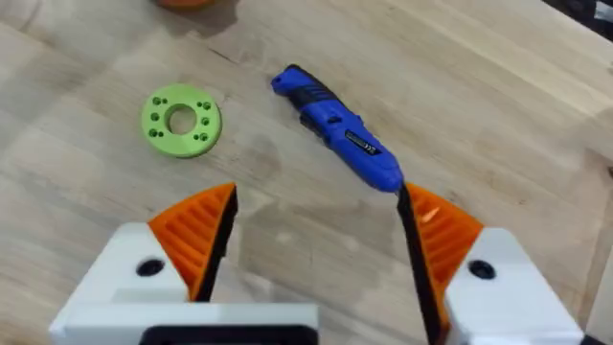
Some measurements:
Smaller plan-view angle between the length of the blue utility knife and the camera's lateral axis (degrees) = 43°
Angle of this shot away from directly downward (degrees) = 10°
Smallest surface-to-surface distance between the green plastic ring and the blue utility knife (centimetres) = 7.0 cm
